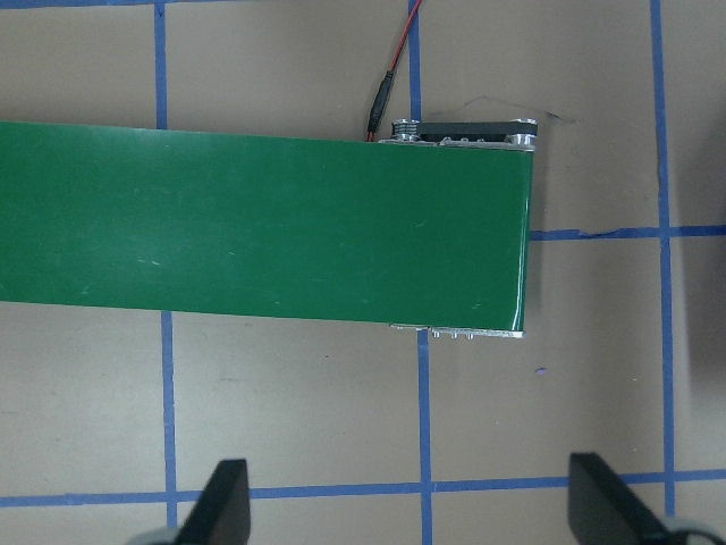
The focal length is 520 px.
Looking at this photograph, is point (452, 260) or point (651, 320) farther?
point (651, 320)

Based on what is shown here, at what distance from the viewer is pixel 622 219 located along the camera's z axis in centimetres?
51.4

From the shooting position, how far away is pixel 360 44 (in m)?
0.51

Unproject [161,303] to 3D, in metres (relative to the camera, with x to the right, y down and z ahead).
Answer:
(-0.172, 0.029, 0.433)

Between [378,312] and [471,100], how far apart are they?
232 millimetres

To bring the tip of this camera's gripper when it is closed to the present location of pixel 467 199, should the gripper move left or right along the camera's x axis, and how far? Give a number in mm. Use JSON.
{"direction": "right", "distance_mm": 71}

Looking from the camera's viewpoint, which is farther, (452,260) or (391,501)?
(391,501)

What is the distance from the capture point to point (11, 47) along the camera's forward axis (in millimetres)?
498

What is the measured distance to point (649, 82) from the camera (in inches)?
20.20

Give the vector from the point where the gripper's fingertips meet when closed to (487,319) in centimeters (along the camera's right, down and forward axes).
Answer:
(8.7, -1.8, 27.9)

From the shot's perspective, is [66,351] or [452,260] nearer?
[452,260]

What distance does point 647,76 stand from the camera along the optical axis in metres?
0.51

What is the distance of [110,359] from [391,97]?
0.37m

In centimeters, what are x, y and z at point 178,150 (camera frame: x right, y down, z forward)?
(-15.9, -9.8, 43.5)

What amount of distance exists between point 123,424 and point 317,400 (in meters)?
0.19

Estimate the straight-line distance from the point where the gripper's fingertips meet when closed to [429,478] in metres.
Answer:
0.38

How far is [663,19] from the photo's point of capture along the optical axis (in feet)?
1.68

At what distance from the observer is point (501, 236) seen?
44.0 centimetres

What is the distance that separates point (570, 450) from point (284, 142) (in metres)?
0.40

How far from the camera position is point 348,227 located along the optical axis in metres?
0.44

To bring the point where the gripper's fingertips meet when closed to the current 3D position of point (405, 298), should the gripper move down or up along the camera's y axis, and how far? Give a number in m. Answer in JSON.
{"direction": "up", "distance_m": 0.036}

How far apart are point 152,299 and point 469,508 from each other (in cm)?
35.6

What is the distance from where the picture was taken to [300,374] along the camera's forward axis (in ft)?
1.66

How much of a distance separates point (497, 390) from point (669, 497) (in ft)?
0.67

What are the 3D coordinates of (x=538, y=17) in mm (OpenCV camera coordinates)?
(164, -245, 510)
